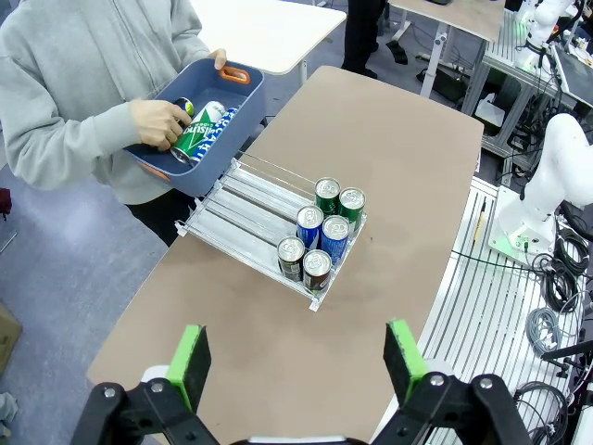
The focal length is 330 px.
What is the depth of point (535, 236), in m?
0.815
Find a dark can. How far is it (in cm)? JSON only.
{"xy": [318, 261], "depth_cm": 59.8}
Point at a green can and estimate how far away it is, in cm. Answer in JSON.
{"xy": [326, 187], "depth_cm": 65.6}
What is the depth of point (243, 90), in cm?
69.6
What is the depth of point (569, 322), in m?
0.729
